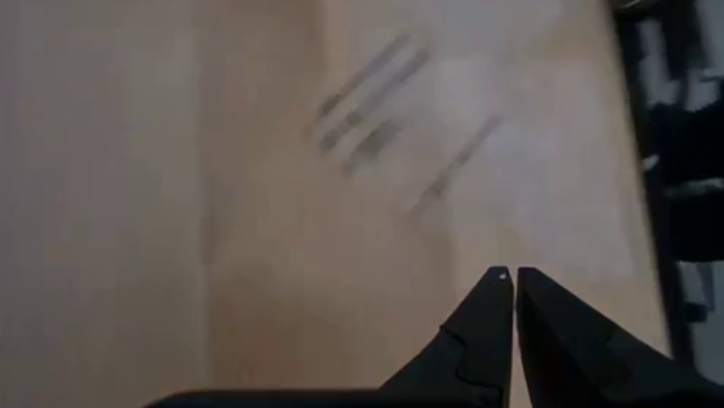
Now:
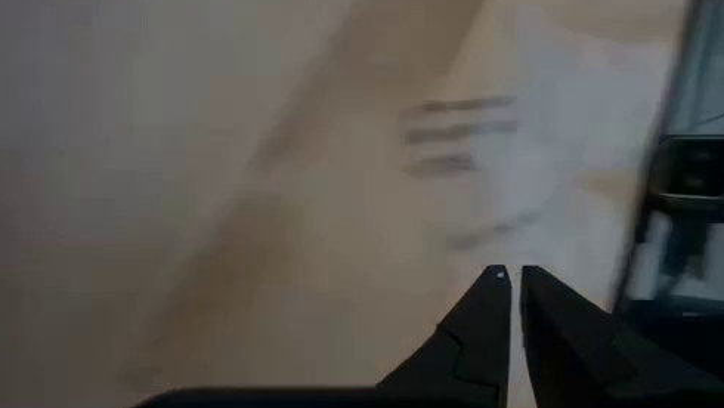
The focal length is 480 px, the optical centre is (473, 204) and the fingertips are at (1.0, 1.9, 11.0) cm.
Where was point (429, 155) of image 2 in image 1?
[353, 147]
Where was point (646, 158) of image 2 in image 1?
out of view
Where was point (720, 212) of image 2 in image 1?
out of view
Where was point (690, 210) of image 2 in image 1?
out of view
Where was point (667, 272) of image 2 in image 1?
[673, 78]
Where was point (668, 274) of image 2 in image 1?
[675, 79]
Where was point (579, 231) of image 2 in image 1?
[562, 110]
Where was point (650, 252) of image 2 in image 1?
[651, 64]
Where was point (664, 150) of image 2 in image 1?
out of view
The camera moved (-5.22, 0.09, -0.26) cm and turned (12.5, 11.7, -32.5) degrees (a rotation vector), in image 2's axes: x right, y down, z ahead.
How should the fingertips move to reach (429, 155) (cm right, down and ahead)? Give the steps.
Match in image 1: (353, 147)
Lens distortion: small
With the camera's turn undone = (353, 147) rotated by (-12.5, -11.7, 32.5) degrees = (274, 160)
Parallax in x = 274 - 429 = -155 px
Pixels from centre = 274 - 473 = -199 px
Depth = (focal length · move right - pixels from centre · move ahead) / parallax = (480 · (-5.22) - (-199) · (-0.26)) / (-155) = (-2505.6 - 51.74) / (-155) = -2557.34 / (-155) = 16.5 cm
Right of the camera = (x - centre x) · depth / focal length = (429 - 473) · 16.5 / 480 = -1.5 cm
Down from the camera = (y - centre y) · depth / focal length = (155 - 204) · 16.5 / 480 = -1.7 cm
From the fingertips = (right, down, depth) - fingertips = (-1.5, -1.7, 16.5) - (1.0, 1.9, 11.0) = (-2.5, -3.6, 5.5) cm
Would closing now pinch that exact spot? no
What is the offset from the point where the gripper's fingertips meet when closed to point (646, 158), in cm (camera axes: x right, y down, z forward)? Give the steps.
Match in image 1: out of view, so can't triangulate
Depth ≈ 30.2 cm
Right of the camera = (x - centre x) · depth / focal length = (646 - 473) · 30.2 / 480 = 10.9 cm
Down from the camera = (y - centre y) · depth / focal length = (158 - 204) · 30.2 / 480 = -2.9 cm
From the fingertips = (right, down, depth) - fingertips = (10.9, -2.9, 30.2) - (1.0, 1.9, 11.0) = (9.9, -4.8, 19.2) cm
Would closing now pinch that exact spot? no
